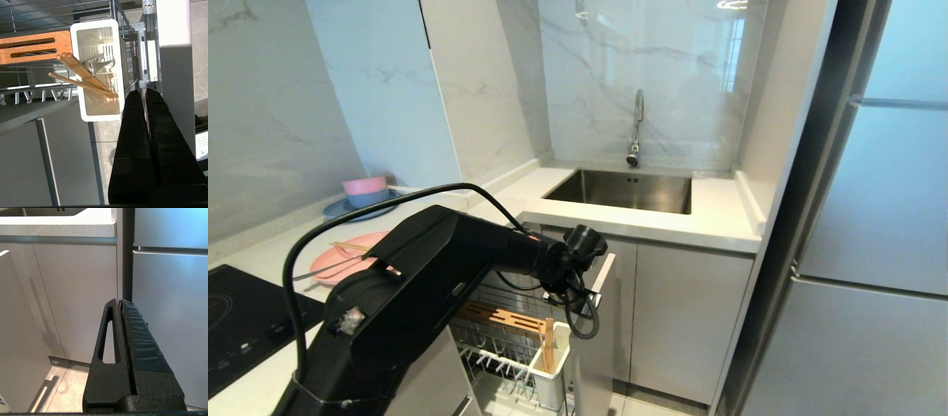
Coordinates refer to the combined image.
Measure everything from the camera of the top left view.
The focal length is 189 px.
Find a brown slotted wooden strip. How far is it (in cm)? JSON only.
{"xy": [6, 50], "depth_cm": 34.1}
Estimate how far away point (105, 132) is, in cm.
90.5
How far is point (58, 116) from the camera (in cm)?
61.0
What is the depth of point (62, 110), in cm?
64.5
